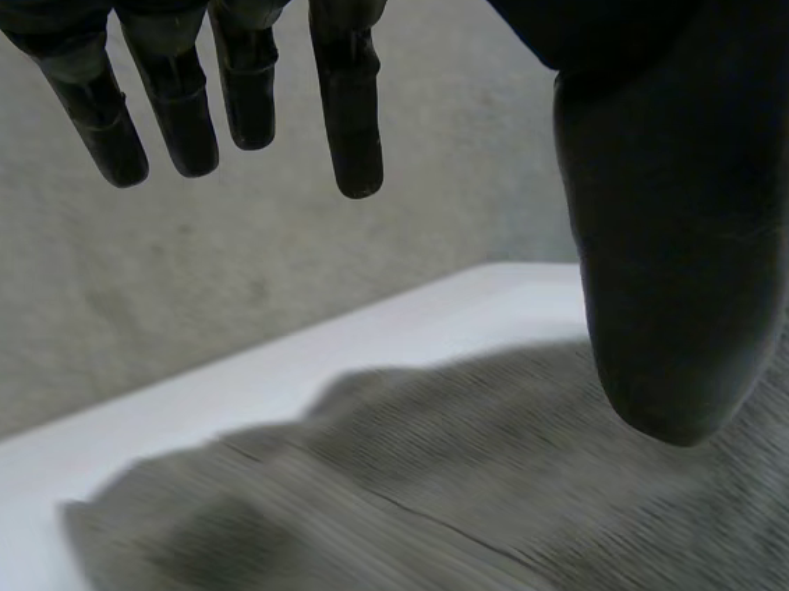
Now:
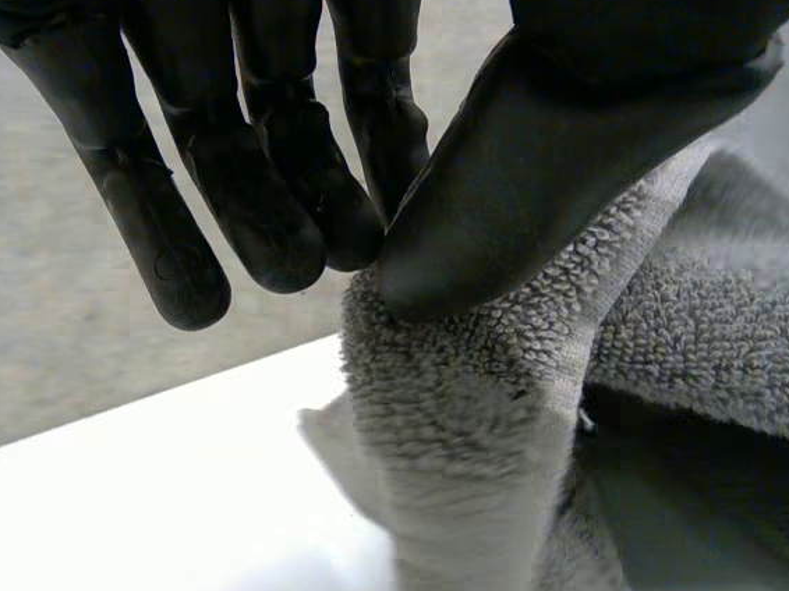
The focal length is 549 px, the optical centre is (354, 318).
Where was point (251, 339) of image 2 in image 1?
[50, 399]
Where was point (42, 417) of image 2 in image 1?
out of view
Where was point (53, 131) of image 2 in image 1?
out of view
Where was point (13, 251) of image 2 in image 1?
out of view
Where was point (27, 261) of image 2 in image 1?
out of view
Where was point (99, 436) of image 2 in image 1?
out of view
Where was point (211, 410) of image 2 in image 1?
out of view
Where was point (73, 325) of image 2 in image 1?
out of view
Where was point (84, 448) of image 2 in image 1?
out of view
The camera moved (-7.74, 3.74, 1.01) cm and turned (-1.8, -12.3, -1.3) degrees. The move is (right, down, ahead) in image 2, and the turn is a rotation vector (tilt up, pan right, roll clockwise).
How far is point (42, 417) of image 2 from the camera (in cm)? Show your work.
In image 1: out of view, so can't triangulate
Depth: about 55.6 cm
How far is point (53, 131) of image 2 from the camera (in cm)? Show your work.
In image 1: out of view, so can't triangulate
Depth: about 52.5 cm
